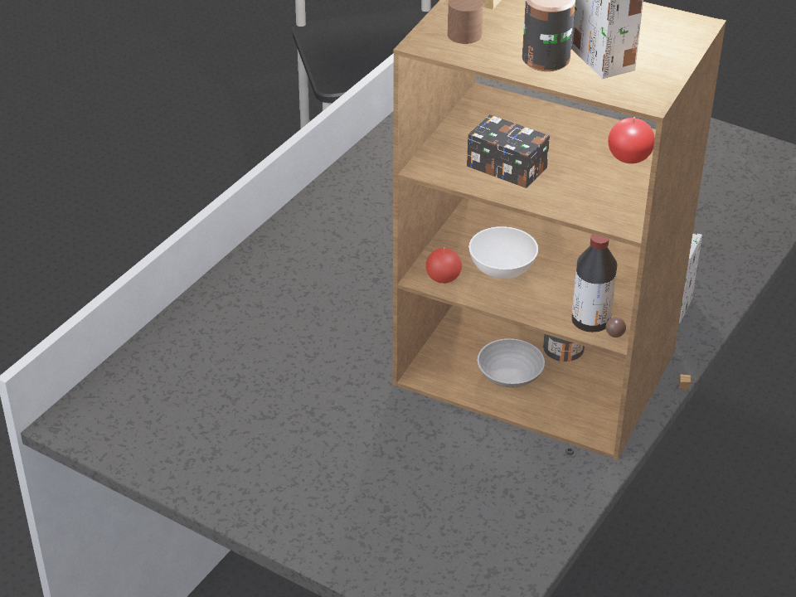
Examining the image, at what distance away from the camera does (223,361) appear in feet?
9.675

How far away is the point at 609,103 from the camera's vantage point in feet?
7.645

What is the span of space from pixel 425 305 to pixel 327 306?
0.245 metres

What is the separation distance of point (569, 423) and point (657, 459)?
116.1 centimetres

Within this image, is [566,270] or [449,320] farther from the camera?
[449,320]

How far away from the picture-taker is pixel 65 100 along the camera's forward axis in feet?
16.917

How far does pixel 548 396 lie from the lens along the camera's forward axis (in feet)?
9.400

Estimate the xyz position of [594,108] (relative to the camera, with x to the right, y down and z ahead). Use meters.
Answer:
(0.453, -0.438, 3.619)

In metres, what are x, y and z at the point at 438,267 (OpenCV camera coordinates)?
(0.069, -0.054, 2.707)

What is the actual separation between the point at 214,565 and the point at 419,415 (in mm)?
1005

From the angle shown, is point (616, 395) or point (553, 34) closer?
point (553, 34)

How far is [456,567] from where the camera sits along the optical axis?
2566 millimetres

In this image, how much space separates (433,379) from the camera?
114.17 inches

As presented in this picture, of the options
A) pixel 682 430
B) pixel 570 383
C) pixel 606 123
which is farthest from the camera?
pixel 682 430

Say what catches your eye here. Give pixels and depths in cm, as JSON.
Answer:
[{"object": "ball", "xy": [615, 327], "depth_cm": 261.4}, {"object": "box", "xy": [507, 151], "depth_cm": 254.0}]

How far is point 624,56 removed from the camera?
7.785ft

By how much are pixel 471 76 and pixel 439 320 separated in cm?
49.4

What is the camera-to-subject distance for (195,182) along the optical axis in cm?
480.9
